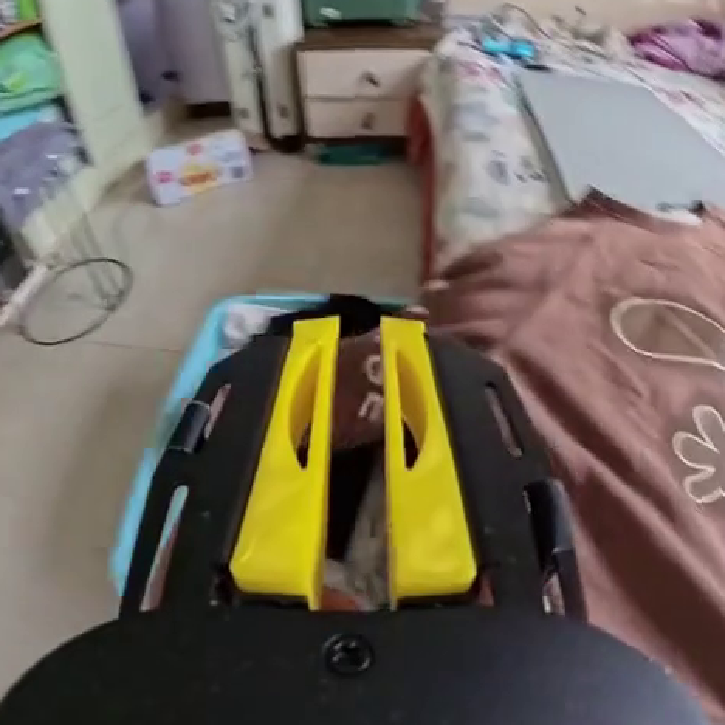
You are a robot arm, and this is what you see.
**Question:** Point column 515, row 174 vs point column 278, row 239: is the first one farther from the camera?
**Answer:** No

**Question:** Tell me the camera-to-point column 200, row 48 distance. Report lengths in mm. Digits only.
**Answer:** 1956

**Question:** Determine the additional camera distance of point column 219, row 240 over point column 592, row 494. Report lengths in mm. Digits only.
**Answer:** 1164

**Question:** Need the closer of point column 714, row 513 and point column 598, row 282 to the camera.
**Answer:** point column 714, row 513

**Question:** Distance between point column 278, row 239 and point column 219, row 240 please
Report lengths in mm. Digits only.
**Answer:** 229

